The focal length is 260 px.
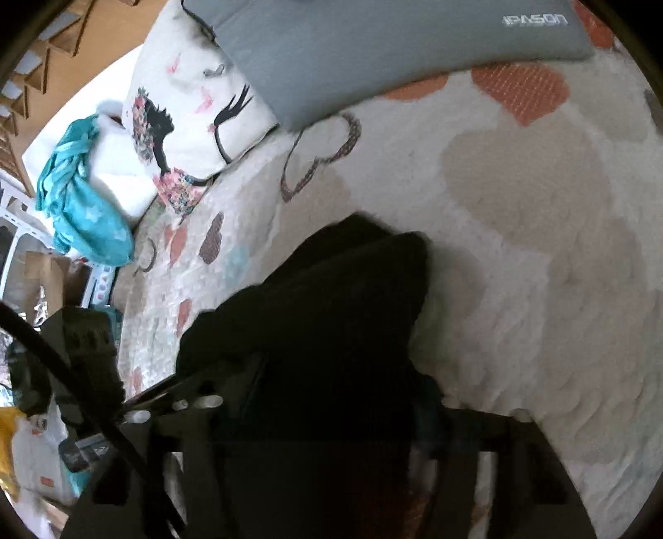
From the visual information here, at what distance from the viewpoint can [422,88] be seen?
16.5 cm

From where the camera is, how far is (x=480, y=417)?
6.4 cm

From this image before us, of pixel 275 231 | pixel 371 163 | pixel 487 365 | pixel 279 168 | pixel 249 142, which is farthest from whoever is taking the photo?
pixel 249 142

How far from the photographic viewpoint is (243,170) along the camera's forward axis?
0.33m

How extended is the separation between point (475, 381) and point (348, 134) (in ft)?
0.72

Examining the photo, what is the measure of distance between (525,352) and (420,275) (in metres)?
0.06

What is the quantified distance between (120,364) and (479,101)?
0.74 m

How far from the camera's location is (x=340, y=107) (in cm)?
22.3

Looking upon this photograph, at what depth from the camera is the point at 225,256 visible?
0.30 m

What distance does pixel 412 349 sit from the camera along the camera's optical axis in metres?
0.12

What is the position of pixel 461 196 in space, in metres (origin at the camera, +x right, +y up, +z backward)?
(0.077, 0.051, -0.125)

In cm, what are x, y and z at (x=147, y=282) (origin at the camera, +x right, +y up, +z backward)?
(-43.5, 0.8, -50.5)

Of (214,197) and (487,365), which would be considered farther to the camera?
(214,197)

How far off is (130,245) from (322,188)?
2.192ft

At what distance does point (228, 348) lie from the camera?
0.13 metres

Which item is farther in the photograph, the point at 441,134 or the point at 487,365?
the point at 441,134

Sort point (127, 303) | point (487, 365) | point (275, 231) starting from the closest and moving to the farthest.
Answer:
point (487, 365)
point (275, 231)
point (127, 303)

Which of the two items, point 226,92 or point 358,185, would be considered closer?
point 358,185

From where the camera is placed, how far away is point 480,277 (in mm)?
109

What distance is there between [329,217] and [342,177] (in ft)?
0.12

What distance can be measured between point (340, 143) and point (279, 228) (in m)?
0.10

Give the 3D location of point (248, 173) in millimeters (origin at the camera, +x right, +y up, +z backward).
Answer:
(-111, 155, -320)

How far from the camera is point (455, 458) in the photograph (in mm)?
49
